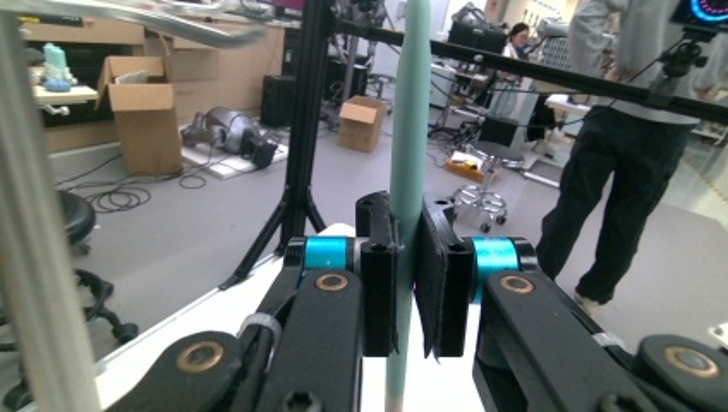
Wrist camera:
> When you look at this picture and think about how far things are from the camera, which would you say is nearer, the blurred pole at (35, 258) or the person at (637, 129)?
The blurred pole, I think.
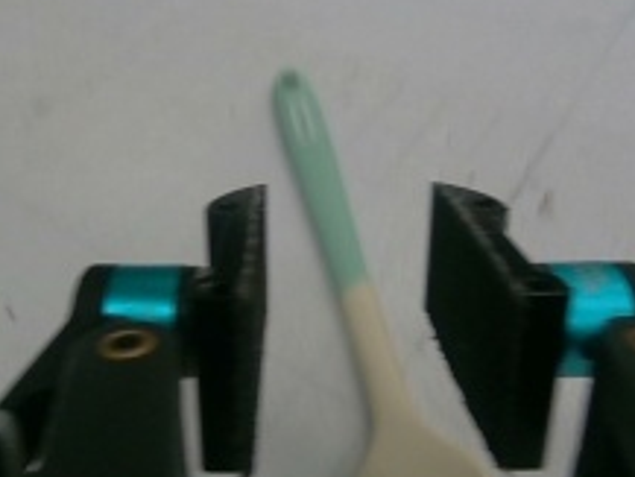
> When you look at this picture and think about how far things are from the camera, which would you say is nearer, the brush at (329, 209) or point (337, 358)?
Point (337, 358), I think.
